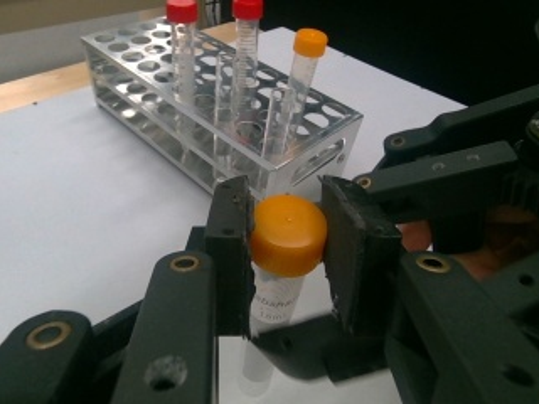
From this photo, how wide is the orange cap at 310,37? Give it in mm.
19 mm
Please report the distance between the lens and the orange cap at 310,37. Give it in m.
0.232 m
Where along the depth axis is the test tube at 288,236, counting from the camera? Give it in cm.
9.1 cm
